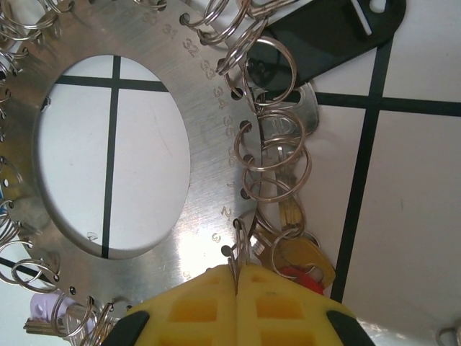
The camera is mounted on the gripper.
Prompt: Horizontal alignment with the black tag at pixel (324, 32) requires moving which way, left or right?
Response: Right

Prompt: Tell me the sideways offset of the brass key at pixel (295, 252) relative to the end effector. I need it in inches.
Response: 0.8 in to the right

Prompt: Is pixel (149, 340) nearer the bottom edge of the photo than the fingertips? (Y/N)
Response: Y

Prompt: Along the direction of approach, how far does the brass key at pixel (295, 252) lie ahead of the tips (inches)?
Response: 0.3 in

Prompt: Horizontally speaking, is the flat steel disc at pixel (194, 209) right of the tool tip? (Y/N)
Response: N

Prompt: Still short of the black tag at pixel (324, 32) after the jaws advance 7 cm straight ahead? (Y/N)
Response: N

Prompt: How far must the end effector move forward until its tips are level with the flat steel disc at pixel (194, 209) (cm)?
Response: 2.6 cm

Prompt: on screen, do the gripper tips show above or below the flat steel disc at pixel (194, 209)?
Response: Below

